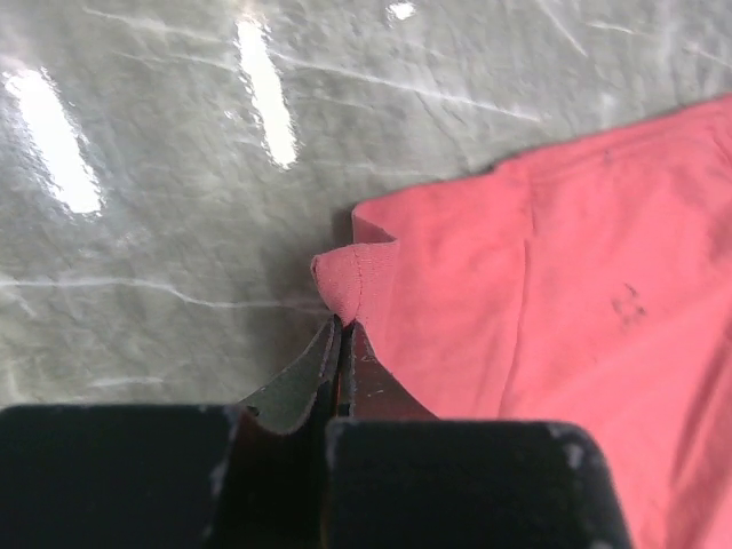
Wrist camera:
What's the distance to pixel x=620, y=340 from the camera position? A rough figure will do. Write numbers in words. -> twenty-nine centimetres
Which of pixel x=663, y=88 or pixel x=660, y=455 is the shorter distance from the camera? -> pixel x=663, y=88
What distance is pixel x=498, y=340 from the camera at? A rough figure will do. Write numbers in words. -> twenty-five centimetres
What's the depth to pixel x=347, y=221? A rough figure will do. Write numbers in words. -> twenty-one centimetres
